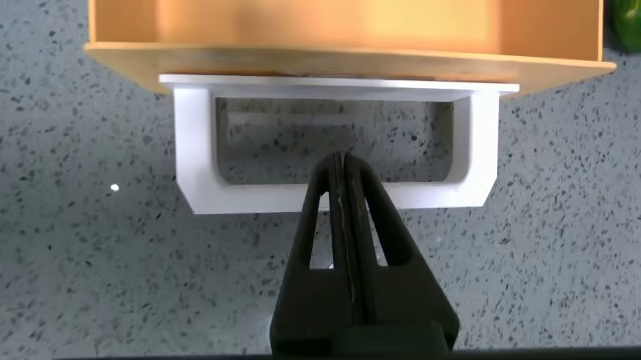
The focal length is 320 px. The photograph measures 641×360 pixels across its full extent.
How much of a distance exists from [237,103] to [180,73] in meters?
0.047

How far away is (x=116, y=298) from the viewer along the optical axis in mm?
161

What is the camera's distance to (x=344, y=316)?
0.067 metres

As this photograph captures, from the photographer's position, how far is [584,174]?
198mm

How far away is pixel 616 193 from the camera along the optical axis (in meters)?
0.201

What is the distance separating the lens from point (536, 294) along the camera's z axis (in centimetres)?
19.3

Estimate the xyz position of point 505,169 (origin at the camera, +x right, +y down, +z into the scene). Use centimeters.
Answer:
(11.3, -0.5, 19.0)

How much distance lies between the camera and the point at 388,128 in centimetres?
18.0

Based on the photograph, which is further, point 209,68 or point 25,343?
point 25,343

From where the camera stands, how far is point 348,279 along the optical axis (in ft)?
0.252

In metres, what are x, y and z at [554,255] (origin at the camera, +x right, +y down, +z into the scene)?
(0.146, 0.047, 0.195)

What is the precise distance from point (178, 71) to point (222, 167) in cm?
5.8

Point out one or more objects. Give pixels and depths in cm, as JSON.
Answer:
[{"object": "white loop handle", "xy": [190, 150], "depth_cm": 13.4}]

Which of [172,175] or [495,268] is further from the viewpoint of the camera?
[495,268]

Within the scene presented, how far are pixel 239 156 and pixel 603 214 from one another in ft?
0.734

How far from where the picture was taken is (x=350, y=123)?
0.580 feet

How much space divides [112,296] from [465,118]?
7.66 inches
